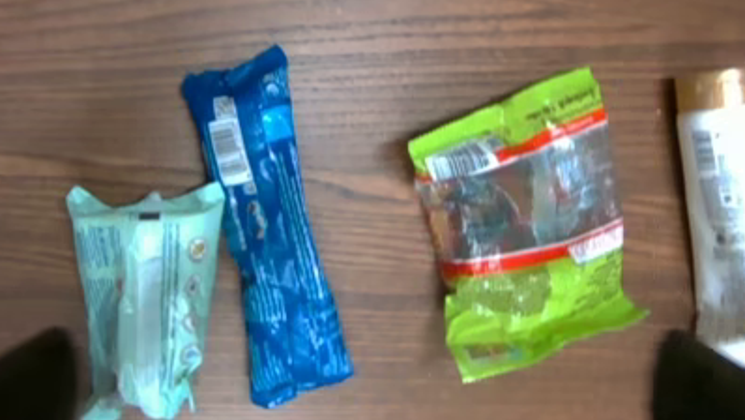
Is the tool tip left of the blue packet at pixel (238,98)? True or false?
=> False.
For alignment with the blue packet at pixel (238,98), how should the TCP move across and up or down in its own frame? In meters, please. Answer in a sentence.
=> In the tool frame, pointing the fingers straight at the blue packet at pixel (238,98) calls for a shift of 0.063 m left and 0.049 m down.
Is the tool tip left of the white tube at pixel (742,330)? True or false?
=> True.
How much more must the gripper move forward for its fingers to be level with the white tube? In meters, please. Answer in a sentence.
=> Counting only the direction the gripper points, the white tube is ahead of the jaw tips by 0.233 m.
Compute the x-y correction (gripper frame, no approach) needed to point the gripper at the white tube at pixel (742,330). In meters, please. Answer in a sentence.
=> The alignment correction needed for the white tube at pixel (742,330) in the end effector's frame is 0.254 m right and 0.210 m down.
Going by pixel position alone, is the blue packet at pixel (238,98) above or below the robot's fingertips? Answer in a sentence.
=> In the 2D image, the blue packet at pixel (238,98) is above the robot's fingertips.
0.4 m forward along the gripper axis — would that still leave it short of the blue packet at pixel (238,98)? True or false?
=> False.
